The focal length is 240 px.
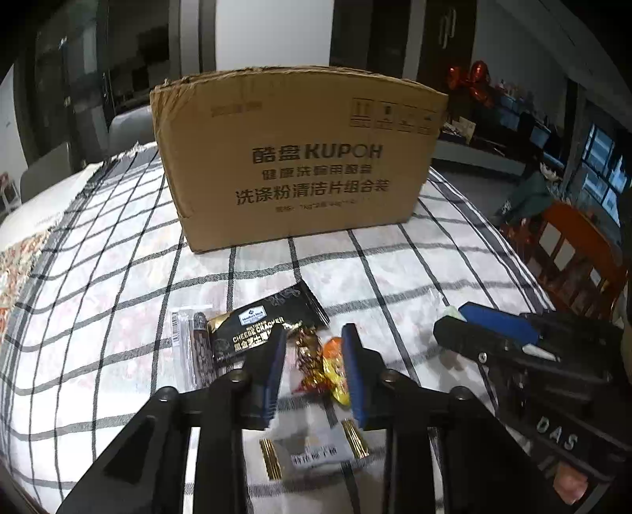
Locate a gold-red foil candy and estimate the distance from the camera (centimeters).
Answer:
[308,358], 13.5 centimeters

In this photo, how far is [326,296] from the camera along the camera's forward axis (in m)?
0.19

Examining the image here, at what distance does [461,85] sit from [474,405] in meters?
2.80

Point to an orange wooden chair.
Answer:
(573, 253)

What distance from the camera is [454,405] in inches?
2.36

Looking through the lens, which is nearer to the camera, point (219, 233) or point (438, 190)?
point (219, 233)

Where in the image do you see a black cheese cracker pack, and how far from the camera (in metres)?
[257,332], 0.153 metres

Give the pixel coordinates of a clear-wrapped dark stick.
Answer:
(198,348)

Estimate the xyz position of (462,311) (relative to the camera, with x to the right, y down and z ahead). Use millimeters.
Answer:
(98, 28, 137)

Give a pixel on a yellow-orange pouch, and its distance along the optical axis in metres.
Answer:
[334, 368], 0.133 metres

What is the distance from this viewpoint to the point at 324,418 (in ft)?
0.42

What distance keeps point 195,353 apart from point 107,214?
300 millimetres

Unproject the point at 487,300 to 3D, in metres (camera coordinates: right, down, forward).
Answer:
(0.170, 0.030, 0.191)

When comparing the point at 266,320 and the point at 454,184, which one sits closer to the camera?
the point at 266,320

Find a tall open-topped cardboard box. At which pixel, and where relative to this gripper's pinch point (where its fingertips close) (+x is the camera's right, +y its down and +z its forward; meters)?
(300,158), offset (-0.009, -0.117, 0.037)

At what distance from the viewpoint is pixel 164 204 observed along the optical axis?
27.0 centimetres

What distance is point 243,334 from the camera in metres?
0.15

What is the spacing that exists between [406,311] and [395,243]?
8.0 centimetres

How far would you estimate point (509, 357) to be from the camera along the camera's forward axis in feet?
0.24

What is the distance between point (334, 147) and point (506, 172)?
3.38 m

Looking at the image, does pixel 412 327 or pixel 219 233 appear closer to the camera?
pixel 412 327

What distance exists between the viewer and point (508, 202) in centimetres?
37.2

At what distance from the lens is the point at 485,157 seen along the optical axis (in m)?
1.98
